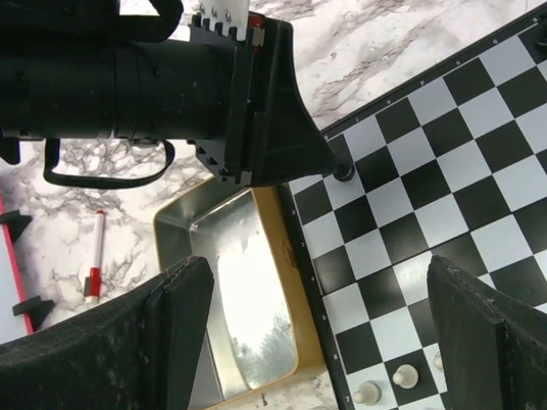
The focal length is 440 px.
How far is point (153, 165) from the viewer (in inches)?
21.59

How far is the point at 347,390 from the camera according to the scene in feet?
1.069

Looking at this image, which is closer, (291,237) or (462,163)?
(462,163)

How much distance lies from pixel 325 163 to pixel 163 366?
23.1cm

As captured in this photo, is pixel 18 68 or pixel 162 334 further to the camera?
pixel 18 68

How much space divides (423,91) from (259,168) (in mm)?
169

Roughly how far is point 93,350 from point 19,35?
0.174m

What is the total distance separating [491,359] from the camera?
0.083m

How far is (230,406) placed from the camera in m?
0.400

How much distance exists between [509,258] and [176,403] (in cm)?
24.8

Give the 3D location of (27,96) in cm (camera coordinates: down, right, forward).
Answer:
(-4.8, -10.8, 21.1)

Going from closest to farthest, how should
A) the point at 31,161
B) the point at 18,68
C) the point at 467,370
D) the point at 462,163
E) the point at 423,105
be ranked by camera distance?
the point at 467,370, the point at 18,68, the point at 462,163, the point at 423,105, the point at 31,161

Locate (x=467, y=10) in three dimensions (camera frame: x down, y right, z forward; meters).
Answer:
(-0.170, 0.169, 0.367)

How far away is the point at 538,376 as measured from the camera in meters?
0.063

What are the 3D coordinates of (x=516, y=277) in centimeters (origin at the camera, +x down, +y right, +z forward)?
(4.9, 16.3, 27.7)

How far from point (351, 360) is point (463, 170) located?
0.167 meters

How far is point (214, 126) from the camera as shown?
0.857 feet

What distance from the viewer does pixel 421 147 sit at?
0.341 m

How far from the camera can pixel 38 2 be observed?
0.616 feet

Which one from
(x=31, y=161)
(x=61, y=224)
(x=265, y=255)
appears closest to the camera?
(x=265, y=255)

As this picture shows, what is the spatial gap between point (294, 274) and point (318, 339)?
0.181 feet

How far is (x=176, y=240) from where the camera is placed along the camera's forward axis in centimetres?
45.6

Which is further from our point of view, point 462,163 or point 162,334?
point 462,163
